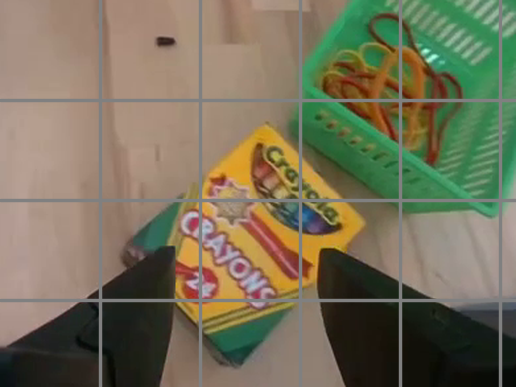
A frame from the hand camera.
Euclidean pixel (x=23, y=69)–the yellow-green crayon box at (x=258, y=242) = 15.8 cm
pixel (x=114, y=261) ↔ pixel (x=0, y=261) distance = 5.2 cm
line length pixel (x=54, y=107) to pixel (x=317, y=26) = 17.6 cm
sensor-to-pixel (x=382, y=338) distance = 7.8 cm
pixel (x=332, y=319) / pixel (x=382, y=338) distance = 2.1 cm
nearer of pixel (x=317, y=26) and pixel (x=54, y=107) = pixel (x=54, y=107)
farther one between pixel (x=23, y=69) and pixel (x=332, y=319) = pixel (x=23, y=69)
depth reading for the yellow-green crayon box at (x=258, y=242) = 20.0 cm
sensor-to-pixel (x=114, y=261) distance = 20.4 cm
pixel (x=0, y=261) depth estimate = 18.9 cm
